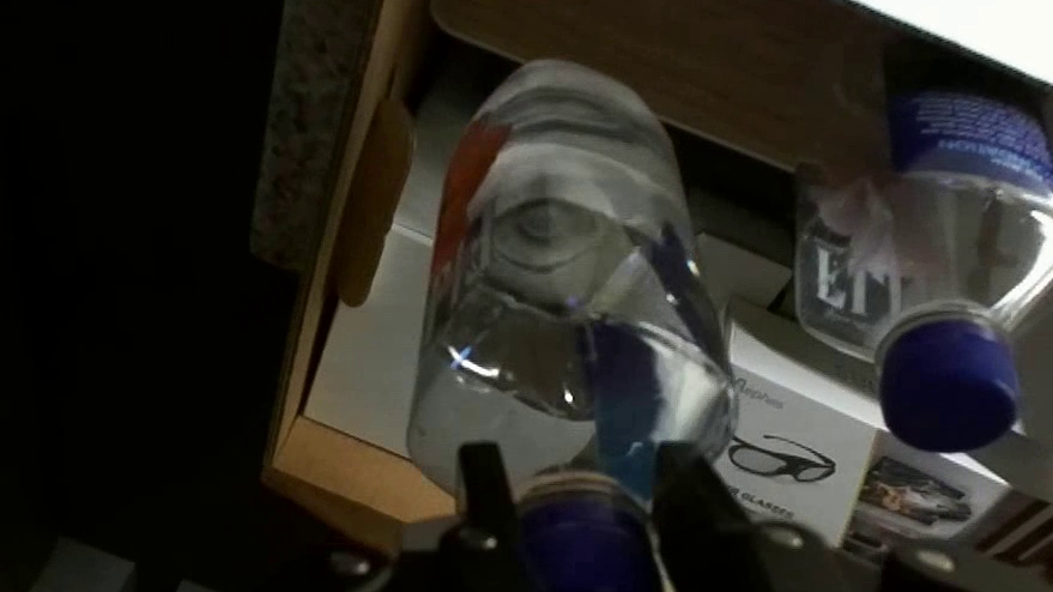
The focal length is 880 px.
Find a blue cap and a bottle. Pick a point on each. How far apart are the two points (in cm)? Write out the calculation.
Blue cap: pixel (945, 368), depth ~ 21.5 cm
Bottle: pixel (940, 242), depth ~ 23.2 cm
Difference in the image plane ~ 3.5 cm
Depth difference = 23.2 - 21.5 = 1.7 cm
Distance = sqrt(difference in the image plane**2 + depth difference**2) = sqrt(3.5**2 + 1.7**2) = 3.9 cm
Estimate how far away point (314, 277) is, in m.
0.36
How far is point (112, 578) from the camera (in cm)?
321.5
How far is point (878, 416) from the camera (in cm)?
39.0
